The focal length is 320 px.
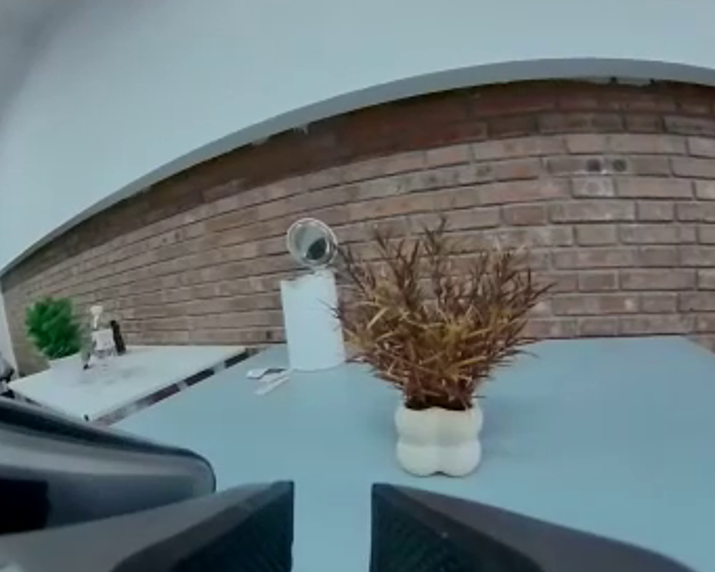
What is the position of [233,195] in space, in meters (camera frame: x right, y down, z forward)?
(-0.407, -0.310, 1.011)

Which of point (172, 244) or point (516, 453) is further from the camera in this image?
point (172, 244)

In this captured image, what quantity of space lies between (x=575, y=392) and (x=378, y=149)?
0.73m

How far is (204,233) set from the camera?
106.3cm

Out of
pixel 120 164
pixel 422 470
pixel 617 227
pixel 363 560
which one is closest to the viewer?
pixel 363 560

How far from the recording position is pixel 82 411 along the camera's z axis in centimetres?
52.7

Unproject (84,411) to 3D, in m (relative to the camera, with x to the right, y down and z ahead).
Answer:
(-0.611, 0.264, 0.526)

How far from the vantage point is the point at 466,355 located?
259 mm

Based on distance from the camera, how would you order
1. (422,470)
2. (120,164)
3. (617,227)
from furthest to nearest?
(120,164), (617,227), (422,470)

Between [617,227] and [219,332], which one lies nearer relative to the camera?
[617,227]

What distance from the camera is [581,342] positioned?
0.68m

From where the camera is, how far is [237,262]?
1.03 m

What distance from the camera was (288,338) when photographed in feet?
2.36

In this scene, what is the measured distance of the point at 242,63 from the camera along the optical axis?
813 millimetres

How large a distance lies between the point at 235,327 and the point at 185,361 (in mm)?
215

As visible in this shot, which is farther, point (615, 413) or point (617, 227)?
point (617, 227)

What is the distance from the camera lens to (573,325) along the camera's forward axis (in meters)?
0.72

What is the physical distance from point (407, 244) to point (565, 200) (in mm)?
412

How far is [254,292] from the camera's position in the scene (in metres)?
1.01

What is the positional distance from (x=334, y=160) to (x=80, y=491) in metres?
0.93

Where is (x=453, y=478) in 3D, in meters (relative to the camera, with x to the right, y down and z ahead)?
(0.104, 0.196, 0.285)

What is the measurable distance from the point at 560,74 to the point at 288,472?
981 millimetres

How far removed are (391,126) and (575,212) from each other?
51.7 centimetres
